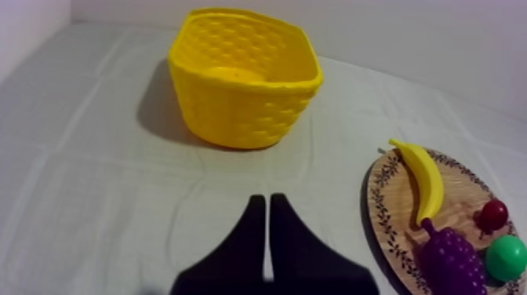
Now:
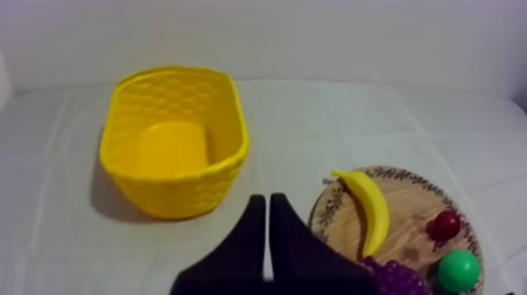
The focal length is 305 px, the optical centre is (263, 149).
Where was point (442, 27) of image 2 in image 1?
[495, 44]
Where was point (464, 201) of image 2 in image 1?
[506, 203]
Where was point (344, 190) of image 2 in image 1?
[399, 160]
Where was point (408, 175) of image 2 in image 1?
[458, 164]
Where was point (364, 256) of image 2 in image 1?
[418, 221]
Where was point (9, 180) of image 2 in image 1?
[49, 88]
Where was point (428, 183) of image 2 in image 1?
[475, 177]
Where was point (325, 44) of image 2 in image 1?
[387, 35]
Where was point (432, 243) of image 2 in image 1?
[479, 231]
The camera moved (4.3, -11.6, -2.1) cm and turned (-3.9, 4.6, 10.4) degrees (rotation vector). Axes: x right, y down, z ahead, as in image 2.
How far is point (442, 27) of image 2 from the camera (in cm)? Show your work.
Same point in image 1: (495, 44)
Lens distortion: too large to triangulate
Depth by eye ≈ 66.5 cm
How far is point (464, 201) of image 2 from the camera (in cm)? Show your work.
Same point in image 1: (506, 203)
Lens distortion: too large to triangulate
Depth by eye ≈ 51.0 cm
